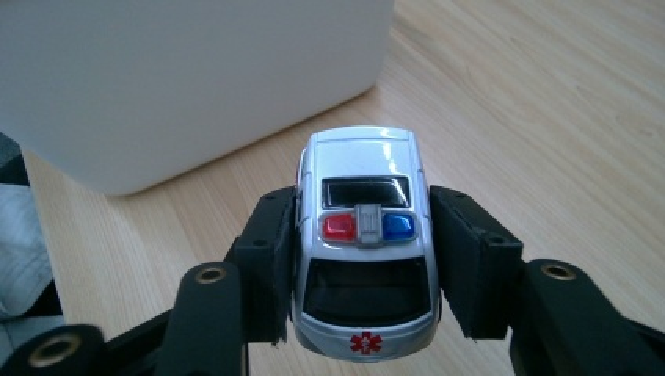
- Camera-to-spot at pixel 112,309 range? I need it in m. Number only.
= 0.209
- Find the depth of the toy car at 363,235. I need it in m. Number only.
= 0.083
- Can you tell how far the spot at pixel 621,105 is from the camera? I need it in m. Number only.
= 0.279
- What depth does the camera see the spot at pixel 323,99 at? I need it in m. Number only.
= 0.252
